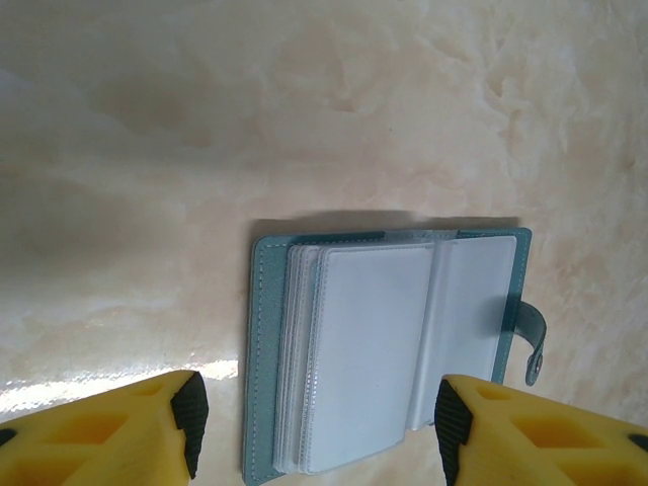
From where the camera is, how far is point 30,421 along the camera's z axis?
67 millimetres

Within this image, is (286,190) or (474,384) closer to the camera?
(474,384)

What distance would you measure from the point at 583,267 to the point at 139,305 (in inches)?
10.88

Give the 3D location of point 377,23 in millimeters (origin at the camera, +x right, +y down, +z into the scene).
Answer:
(22, -83, 147)

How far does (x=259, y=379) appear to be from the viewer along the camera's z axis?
150mm

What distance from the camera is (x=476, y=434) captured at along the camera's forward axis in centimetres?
7.2

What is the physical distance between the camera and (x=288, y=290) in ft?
0.469

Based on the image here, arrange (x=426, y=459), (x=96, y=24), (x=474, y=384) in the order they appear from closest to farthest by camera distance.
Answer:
1. (x=474, y=384)
2. (x=96, y=24)
3. (x=426, y=459)

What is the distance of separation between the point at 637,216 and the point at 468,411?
30.4 cm

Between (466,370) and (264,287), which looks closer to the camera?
(264,287)

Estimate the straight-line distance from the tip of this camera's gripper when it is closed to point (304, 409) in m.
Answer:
0.066

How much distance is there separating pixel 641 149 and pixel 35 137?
0.342m

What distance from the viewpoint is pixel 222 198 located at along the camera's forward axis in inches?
5.24

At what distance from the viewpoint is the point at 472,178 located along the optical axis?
192 mm

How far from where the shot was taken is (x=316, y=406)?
155 millimetres

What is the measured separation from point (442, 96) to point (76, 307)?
0.160 metres

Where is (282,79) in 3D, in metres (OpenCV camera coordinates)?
(-0.012, -0.056, 0.134)

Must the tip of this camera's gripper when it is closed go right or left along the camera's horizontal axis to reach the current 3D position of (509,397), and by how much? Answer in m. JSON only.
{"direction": "right", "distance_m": 0.036}

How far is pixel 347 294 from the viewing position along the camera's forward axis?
150 mm

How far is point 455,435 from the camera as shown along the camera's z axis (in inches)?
3.23

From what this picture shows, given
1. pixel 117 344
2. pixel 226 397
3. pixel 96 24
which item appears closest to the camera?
pixel 96 24

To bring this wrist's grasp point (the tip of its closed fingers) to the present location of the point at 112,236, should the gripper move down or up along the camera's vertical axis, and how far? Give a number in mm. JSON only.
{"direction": "up", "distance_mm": 37}

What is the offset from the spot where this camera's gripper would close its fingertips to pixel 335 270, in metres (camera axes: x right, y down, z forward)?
(0.006, -0.025, 0.051)

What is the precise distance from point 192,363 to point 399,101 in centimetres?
12.8

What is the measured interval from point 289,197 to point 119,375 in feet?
0.270

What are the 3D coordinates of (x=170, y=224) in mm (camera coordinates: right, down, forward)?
(-47, -7, 126)

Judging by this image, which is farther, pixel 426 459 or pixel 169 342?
pixel 426 459
